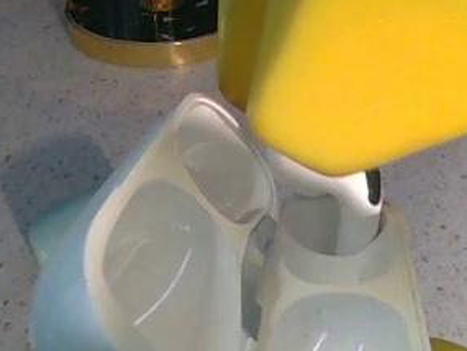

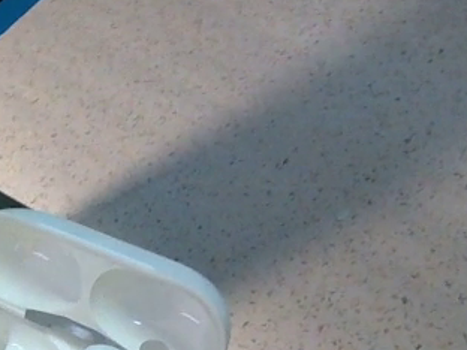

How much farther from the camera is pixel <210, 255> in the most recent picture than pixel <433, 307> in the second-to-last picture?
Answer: 8.8 cm.
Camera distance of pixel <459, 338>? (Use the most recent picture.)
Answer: 31.4 cm.
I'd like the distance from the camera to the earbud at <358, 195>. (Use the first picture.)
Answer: 7.7 cm.
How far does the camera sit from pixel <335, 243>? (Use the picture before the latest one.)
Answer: 7.6 cm.
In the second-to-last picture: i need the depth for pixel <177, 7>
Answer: 53.9 cm.
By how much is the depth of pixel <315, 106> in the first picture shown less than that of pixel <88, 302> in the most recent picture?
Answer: 5.3 cm.
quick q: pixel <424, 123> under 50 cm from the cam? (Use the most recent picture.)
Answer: Yes.
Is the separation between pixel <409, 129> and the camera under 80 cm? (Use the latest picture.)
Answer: Yes.
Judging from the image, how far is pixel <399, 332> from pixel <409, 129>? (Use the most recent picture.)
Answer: 14.9 cm.
